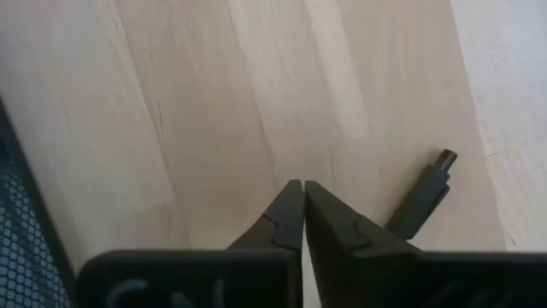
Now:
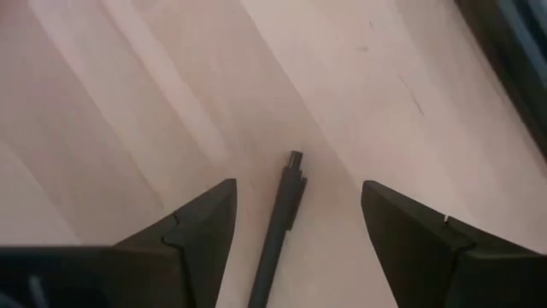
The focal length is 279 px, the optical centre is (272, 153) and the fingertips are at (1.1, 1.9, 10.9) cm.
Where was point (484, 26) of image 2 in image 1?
out of view
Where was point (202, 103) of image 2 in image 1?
[358, 70]
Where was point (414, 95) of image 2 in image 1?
out of view
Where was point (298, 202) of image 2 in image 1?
[434, 208]
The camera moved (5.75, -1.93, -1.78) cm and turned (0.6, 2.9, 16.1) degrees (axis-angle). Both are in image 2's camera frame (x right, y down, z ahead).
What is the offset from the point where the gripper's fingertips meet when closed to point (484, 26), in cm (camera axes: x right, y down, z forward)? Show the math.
Same point in image 1: out of view, so can't triangulate
Depth: about 14.3 cm
Right of the camera: about 11.0 cm
Down from the camera: about -6.6 cm
From the fingertips = (right, down, depth) - fingertips = (11.0, -6.6, 14.3) - (1.1, 1.9, 10.9) = (9.9, -8.5, 3.4) cm
Would closing now pinch that exact spot? no
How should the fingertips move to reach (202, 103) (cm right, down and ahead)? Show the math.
Same point in image 1: (358, 70)
Lens distortion: small
Without the rotation = (358, 70) rotated by (-0.6, -2.9, -16.1) degrees = (317, 56)
Parallax in x = 317 - 202 = 115 px
Pixels from centre = 317 - 272 = 45 px
Depth = (focal length * move right - pixels from centre * move ahead) / parallax = (279 * 5.75 - 45 * (-1.78)) / 115 = (1604.25 - (-80.1)) / 115 = 1684.35 / 115 = 14.6 cm
Right of the camera = (x - centre x) * depth / focal length = (202 - 272) * 14.6 / 279 = -3.7 cm
Down from the camera = (y - centre y) * depth / focal length = (103 - 153) * 14.6 / 279 = -2.6 cm
From the fingertips = (right, down, depth) - fingertips = (-3.7, -2.6, 14.6) - (1.1, 1.9, 10.9) = (-4.8, -4.5, 3.7) cm
Would closing now pinch that exact spot? no
